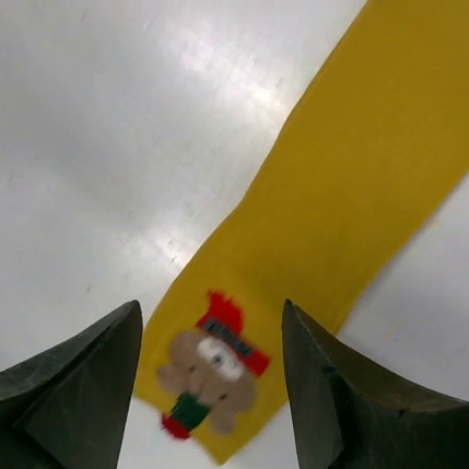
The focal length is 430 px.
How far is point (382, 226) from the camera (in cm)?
20.6
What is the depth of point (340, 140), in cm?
20.4
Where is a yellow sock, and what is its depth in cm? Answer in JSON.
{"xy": [424, 79], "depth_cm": 19.3}
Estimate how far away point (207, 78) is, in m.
0.217
